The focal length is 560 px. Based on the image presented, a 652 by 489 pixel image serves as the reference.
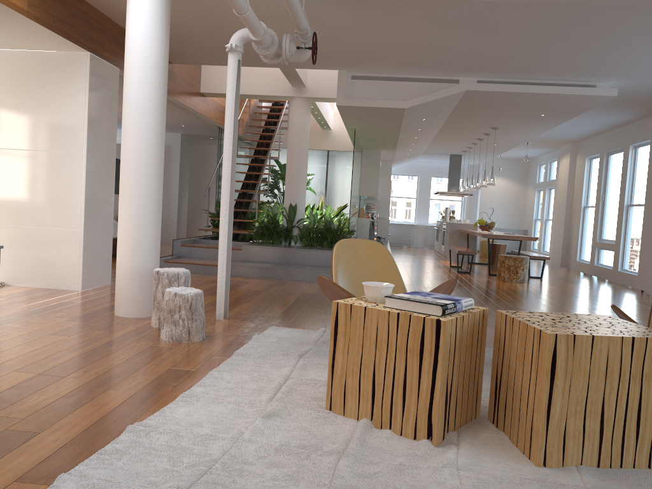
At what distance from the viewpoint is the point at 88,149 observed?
5.41 meters

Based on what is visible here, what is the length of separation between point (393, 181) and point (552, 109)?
9335 millimetres

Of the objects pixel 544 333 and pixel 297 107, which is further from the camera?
pixel 297 107

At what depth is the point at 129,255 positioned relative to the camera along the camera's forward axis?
436cm

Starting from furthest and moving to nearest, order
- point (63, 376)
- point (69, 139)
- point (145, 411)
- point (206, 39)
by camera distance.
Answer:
point (206, 39), point (69, 139), point (63, 376), point (145, 411)

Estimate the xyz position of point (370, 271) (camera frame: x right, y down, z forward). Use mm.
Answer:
(313, 189, 3934)

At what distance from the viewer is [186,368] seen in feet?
10.3

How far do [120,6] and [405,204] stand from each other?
41.4ft

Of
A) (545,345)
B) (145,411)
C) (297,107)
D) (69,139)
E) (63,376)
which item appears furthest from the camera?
(297,107)

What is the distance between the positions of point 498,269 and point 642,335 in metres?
6.79

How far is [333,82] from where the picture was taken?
8.28m

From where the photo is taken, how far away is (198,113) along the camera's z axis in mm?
8586

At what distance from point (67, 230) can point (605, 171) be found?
370 inches

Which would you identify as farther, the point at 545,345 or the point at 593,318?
the point at 593,318

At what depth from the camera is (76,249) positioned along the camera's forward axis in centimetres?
545

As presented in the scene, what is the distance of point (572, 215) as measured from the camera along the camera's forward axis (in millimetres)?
12135

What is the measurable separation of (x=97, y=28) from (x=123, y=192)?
6.83 ft

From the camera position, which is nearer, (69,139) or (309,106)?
(69,139)

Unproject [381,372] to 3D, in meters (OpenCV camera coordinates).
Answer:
(0.24, 0.54, 2.41)

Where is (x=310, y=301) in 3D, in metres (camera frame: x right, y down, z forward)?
(-0.16, 0.57, 5.69)

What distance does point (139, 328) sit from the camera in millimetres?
4028

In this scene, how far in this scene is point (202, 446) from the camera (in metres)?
2.14

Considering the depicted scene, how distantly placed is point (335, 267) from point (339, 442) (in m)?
1.68
